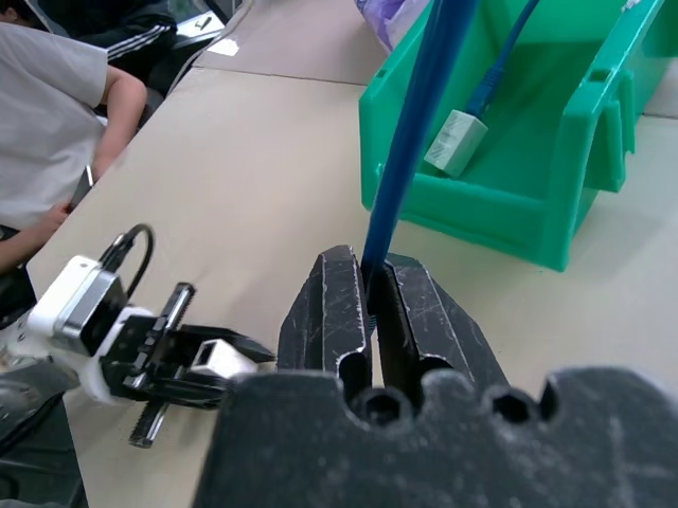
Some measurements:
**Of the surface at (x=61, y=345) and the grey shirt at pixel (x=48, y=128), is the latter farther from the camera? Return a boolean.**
true

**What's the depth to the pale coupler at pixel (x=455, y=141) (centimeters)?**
25.7

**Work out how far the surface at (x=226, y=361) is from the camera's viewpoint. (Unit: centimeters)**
25.7

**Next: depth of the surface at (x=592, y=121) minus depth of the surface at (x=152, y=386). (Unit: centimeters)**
-10.1

